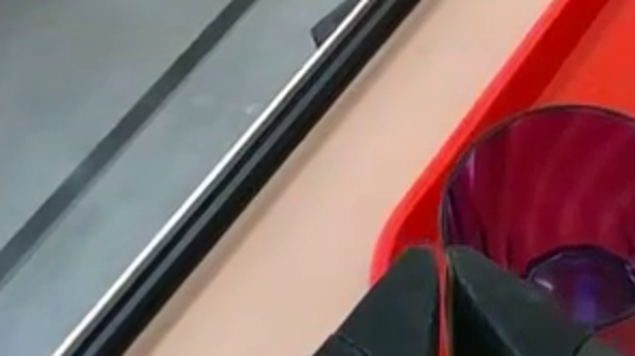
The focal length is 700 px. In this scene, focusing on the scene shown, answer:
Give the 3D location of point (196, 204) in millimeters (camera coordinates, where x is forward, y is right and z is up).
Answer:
(437, -74, -16)

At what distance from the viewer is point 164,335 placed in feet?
1.366

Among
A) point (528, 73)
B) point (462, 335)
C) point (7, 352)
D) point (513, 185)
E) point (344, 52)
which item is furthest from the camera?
point (7, 352)

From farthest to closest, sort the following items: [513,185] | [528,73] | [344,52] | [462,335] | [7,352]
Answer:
1. [7,352]
2. [344,52]
3. [528,73]
4. [513,185]
5. [462,335]

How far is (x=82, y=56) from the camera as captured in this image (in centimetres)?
203.4

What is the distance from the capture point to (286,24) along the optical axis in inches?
70.40

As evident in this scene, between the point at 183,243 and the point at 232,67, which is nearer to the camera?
the point at 183,243

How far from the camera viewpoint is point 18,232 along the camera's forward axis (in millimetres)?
1754

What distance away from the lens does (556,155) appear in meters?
0.268

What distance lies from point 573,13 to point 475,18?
0.224 ft

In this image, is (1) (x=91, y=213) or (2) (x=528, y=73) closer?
(2) (x=528, y=73)

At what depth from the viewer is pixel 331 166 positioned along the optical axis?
43.2 cm

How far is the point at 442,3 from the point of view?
464 millimetres

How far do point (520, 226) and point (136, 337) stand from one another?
24.8 cm

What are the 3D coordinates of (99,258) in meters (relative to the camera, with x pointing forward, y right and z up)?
(1.610, -0.484, -0.179)

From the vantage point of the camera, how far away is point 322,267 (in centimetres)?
39.8

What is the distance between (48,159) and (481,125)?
5.477 ft

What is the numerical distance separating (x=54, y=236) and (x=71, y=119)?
0.364 meters

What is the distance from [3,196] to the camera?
184.6cm

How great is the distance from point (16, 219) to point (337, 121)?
153.5 cm

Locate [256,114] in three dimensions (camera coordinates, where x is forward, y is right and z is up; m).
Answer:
(1.654, -0.141, 0.150)

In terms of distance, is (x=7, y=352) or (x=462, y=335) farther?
(x=7, y=352)

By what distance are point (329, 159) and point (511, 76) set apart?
12.3cm
